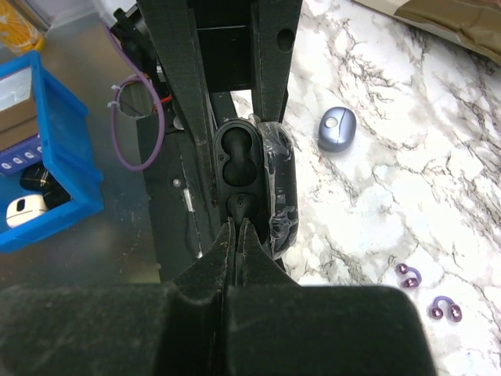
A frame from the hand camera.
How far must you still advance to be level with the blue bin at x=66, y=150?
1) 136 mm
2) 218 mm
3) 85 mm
2) 218 mm

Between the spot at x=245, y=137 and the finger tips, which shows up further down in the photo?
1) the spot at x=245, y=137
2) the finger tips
2) the finger tips

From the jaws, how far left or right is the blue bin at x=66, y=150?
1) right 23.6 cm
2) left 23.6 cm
2) left 23.6 cm

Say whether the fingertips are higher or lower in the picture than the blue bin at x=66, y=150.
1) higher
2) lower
2) lower

